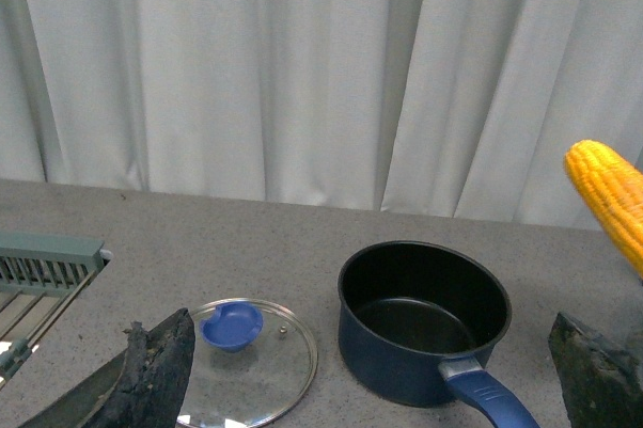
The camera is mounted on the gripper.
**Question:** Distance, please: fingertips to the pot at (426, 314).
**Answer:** Approximately 428 mm.

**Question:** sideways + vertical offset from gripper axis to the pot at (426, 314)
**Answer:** 107 mm to the right, then 259 mm down.

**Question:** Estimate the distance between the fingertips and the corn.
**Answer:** Approximately 301 mm.

